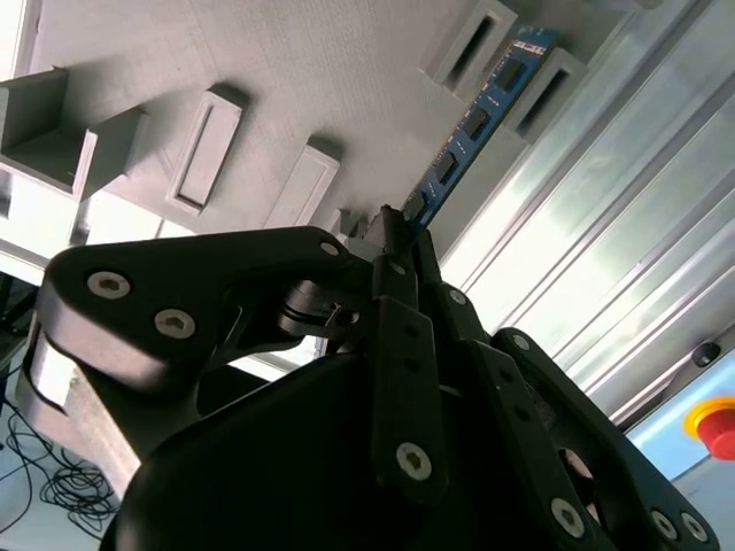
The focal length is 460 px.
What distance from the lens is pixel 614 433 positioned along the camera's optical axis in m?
0.100

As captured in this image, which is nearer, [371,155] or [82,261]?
[82,261]

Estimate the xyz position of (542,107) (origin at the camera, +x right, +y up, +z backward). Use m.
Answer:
(0.071, 0.066, -0.181)

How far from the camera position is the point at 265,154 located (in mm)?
213

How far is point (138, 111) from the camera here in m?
0.203

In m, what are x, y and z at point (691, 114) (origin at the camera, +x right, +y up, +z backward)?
(0.152, 0.074, -0.209)

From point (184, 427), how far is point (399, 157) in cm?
17.0

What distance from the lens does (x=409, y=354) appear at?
89mm

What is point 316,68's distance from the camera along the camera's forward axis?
0.194 meters

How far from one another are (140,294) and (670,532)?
0.100m

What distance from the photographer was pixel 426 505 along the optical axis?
0.201ft

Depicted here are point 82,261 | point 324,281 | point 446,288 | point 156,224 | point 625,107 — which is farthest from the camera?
point 156,224

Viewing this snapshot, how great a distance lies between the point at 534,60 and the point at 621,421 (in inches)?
10.71

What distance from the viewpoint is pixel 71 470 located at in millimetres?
1510

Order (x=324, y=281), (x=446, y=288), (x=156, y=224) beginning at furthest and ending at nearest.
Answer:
(x=156, y=224) → (x=446, y=288) → (x=324, y=281)

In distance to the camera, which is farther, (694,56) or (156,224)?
(156,224)

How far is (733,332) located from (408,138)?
0.226m

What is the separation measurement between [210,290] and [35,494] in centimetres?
187.5

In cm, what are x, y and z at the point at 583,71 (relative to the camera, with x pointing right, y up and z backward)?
(8.4, 7.7, -17.3)

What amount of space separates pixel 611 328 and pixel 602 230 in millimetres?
71

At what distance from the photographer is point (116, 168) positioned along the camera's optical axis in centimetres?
20.6

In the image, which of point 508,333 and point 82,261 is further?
point 508,333

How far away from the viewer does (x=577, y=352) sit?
286 mm
